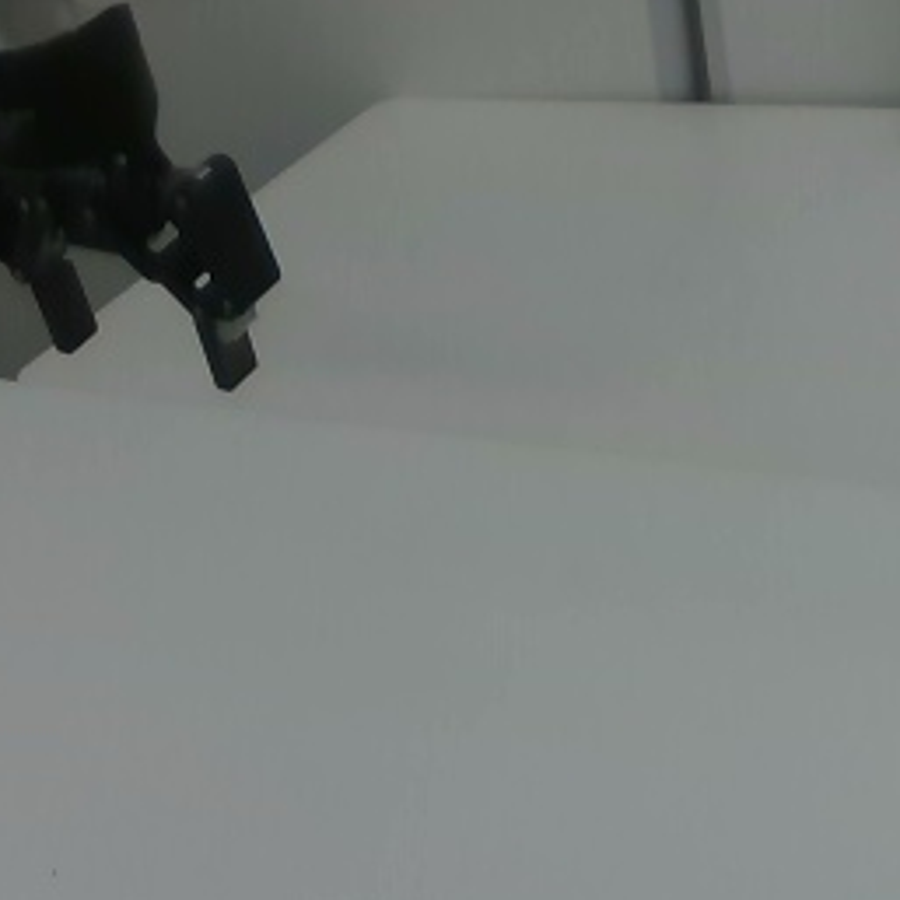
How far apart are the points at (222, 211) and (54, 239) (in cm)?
10.2
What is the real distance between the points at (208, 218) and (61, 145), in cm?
6.2
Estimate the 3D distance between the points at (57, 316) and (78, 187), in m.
0.089
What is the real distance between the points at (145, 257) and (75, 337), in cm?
10.2
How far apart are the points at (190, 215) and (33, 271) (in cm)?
11.4
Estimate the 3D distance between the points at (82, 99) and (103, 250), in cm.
8.2
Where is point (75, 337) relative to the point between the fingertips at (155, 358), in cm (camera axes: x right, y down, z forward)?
-3.8, -1.1, 1.7
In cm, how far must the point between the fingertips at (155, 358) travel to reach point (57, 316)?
4.8
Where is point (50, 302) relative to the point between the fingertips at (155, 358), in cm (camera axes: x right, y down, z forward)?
-4.5, -2.4, -0.1
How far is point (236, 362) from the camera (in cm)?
88.3
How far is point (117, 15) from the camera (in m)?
0.815
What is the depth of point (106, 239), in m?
0.857
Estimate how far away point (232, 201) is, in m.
0.837
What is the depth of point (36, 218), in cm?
86.9
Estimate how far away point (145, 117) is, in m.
0.832
